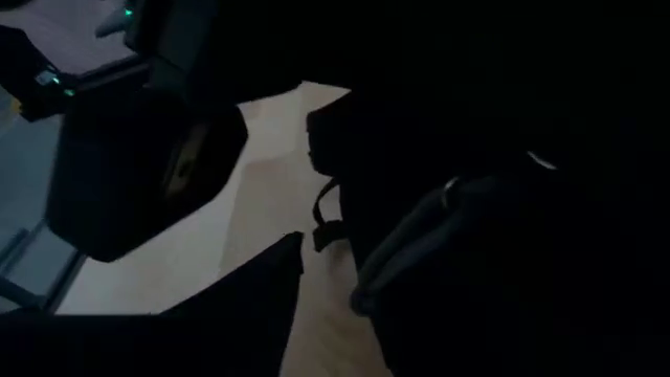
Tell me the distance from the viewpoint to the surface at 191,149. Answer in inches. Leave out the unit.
4.1
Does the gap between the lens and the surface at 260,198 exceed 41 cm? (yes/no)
No.
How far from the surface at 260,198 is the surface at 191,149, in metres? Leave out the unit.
0.134
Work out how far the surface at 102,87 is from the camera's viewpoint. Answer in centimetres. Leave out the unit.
8.2
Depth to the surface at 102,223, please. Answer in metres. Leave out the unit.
0.088
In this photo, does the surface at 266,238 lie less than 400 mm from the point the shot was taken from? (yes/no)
Yes.
